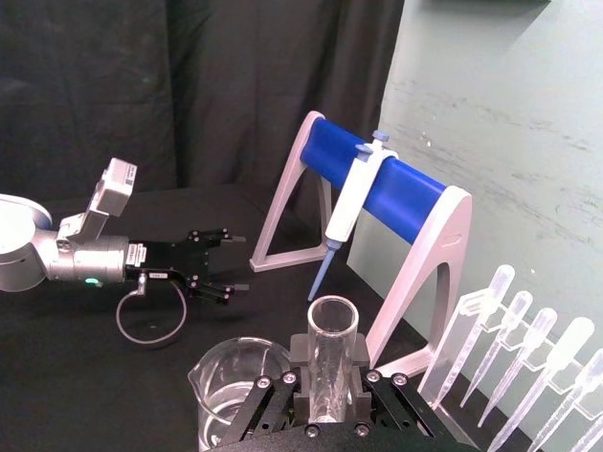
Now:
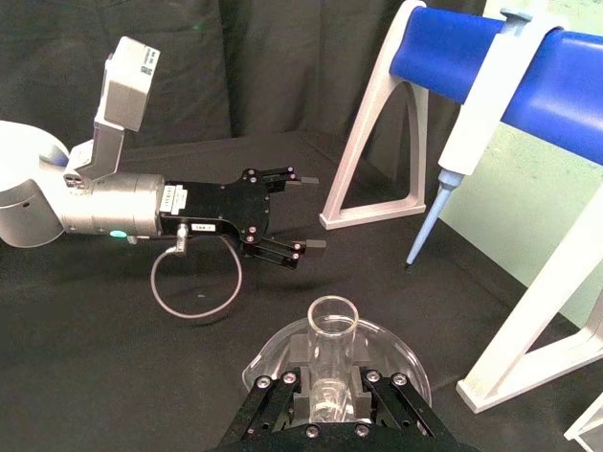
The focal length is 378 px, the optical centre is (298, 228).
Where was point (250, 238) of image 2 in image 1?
[193, 284]
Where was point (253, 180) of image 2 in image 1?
[196, 239]
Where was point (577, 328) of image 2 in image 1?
[425, 341]
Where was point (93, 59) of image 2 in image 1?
[57, 123]
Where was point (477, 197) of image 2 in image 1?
[383, 241]
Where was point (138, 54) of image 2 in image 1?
[123, 170]
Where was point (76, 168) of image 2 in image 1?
[66, 236]
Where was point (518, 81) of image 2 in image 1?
[369, 186]
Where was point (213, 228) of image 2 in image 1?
[166, 276]
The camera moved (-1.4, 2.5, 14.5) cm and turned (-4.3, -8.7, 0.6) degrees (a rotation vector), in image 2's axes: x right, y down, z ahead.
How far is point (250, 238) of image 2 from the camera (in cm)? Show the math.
Same point in image 1: (193, 284)
Lens distortion: small
Corrected for the turn = (193, 284) rotated by (4.3, 8.7, -0.6) degrees = (254, 255)
Disparity in y = 255 - 238 = 17 px
Pixels from centre = 255 - 228 = 27 px
Depth = (focal length × move down - pixels from centre × move ahead) / disparity = (378 × 2.5 - 27 × 14.5) / 17 = (945 - 391.5) / 17 = 553.5 / 17 = 32.6 cm
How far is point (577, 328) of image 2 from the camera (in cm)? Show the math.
Same point in image 1: (425, 341)
Lens distortion: small
Corrected for the turn = (425, 341) rotated by (4.3, 8.7, -0.6) degrees = (491, 315)
Disparity in x = 491 - 577 = -86 px
Pixels from centre = 491 - 298 = 193 px
Depth = (focal length × move right - pixels from centre × move ahead) / disparity = (378 × (-1.4) - 193 × 14.5) / (-86) = (-529.2 - 2798.5) / (-86) = -3327.7 / (-86) = 38.7 cm
